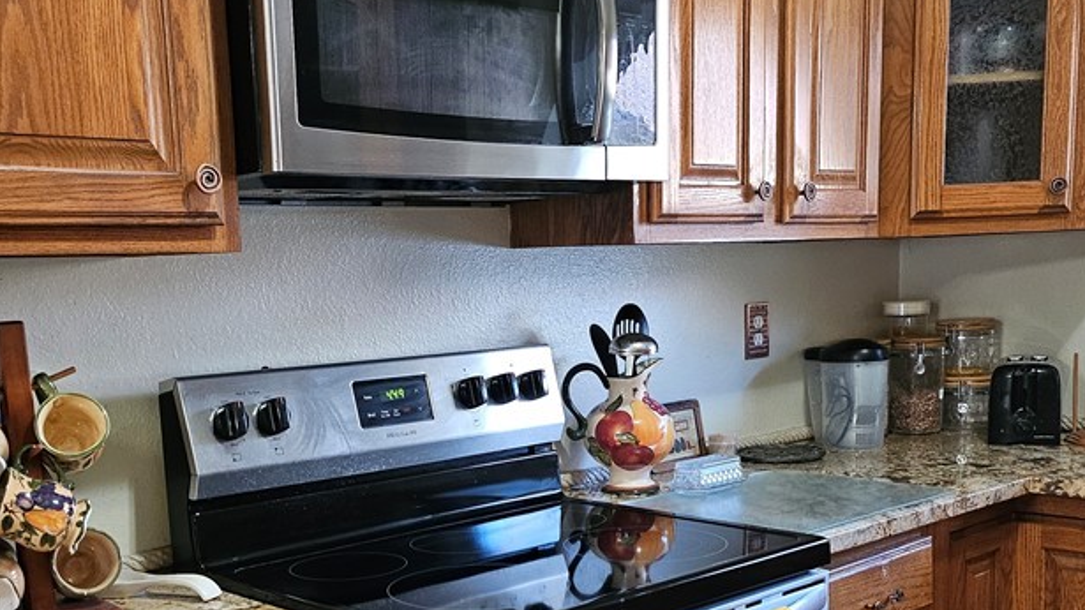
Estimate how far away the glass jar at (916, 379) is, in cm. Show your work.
Opposite edges: (916, 336), (916, 435)
Real span ≈ 24.8 cm
Apparent span = 435 − 336 = 99 px
Focal length ≈ 1250 px
Depth = focal length × real span ÷ apparent span = 1250 × 24.8 ÷ 99 = 313.1 cm
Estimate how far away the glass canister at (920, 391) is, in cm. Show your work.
Opposite edges: (916, 336), (916, 435)
Real span ≈ 24.8 cm
Apparent span = 435 − 336 = 99 px
Depth = focal length × real span ÷ apparent span = 1250 × 24.8 ÷ 99 = 313.1 cm
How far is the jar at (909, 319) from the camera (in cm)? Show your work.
Opposite edges: (882, 317), (937, 317)
Real span ≈ 13.8 cm
Apparent span = 937 − 882 = 55 px
Depth = focal length × real span ÷ apparent span = 1250 × 13.8 ÷ 55 = 313.6 cm
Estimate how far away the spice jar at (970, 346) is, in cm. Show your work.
Opposite edges: (943, 346), (1001, 346)
Real span ≈ 14.1 cm
Apparent span = 1001 − 943 = 58 px
Depth = focal length × real span ÷ apparent span = 1250 × 14.1 ÷ 58 = 303.9 cm
